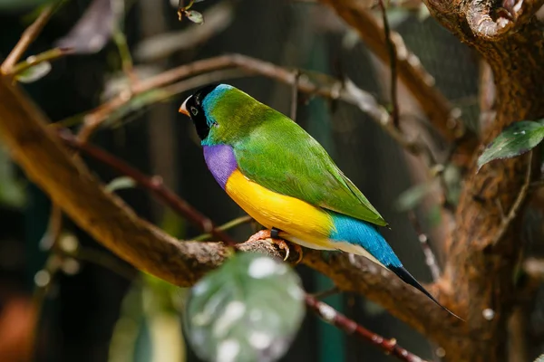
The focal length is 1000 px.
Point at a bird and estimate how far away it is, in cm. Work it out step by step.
Location: (287, 178)
Opposite edges: (189, 97), (459, 317)
Span in the image = sqrt((459 - 189)^2 + (317 - 97)^2) = 348 px
True span: about 12.3 cm
Depth = focal length * true span / span in the image = 1000 * 12.3 / 348 = 35.3 cm
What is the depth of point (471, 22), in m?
0.321
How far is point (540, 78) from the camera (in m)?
0.366
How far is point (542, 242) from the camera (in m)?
0.517
